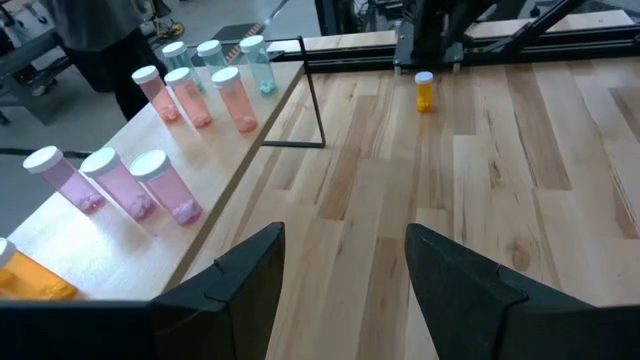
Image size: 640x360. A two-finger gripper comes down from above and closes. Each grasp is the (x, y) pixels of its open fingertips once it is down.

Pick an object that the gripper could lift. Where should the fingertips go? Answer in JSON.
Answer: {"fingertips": [[141, 210], [197, 173]]}

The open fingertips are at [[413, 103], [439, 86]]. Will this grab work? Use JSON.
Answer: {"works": true}

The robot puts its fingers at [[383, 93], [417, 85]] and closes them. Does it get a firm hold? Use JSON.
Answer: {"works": false, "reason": "slips"}

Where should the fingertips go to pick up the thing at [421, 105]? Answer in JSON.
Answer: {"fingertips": [[409, 94], [438, 93]]}

